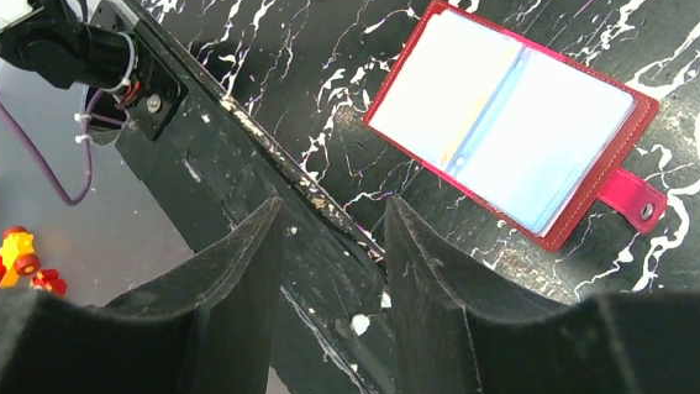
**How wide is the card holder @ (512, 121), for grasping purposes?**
~0.103 m

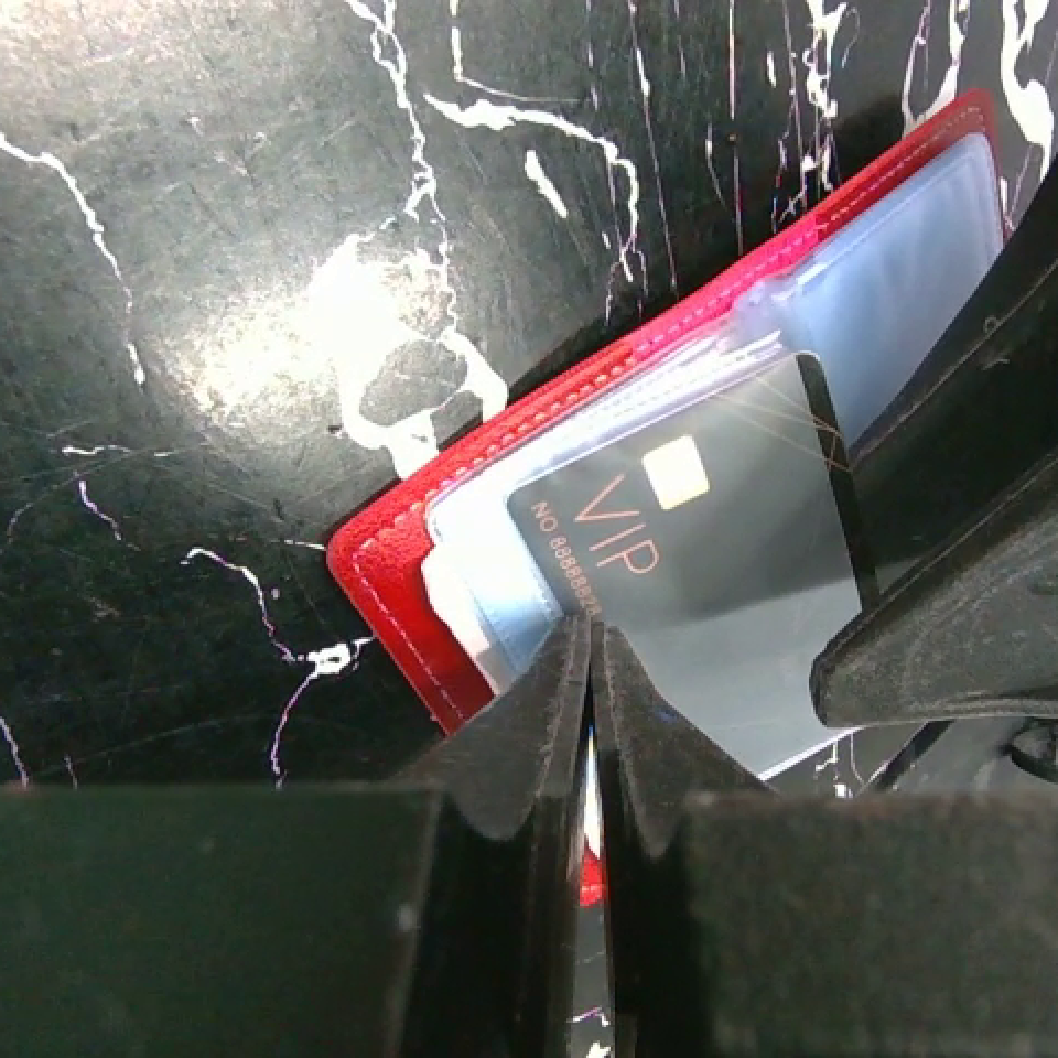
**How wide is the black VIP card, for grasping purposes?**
~0.035 m

